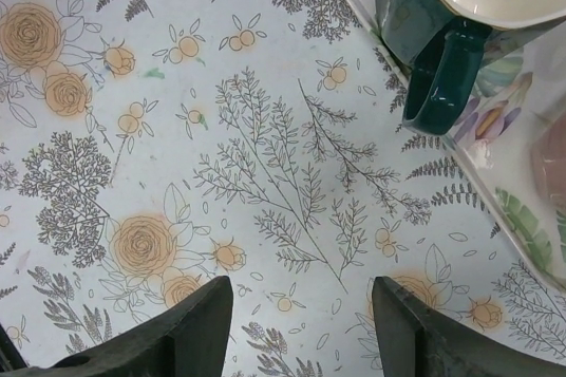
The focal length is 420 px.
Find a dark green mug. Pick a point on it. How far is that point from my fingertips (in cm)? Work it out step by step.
Where the fingertips would meet: pixel (299, 288), depth ≈ 14.9 cm
Dark green mug: pixel (441, 63), depth ≈ 15.8 cm
Ahead = object depth − fingertip depth = 15.8 − 14.9 = 0.9 cm
Right of the fingertips ≈ 5.5 cm
Down from the fingertips ≈ -8.5 cm
Distance = √(ahead² + right² + down²) = √(0.9² + 5.5² + (-8.5)²) = 10.2 cm
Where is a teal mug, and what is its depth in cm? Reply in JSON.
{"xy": [446, 26], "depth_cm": 16.2}
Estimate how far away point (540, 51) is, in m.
0.25
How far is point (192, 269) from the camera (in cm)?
26.7
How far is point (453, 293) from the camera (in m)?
0.27
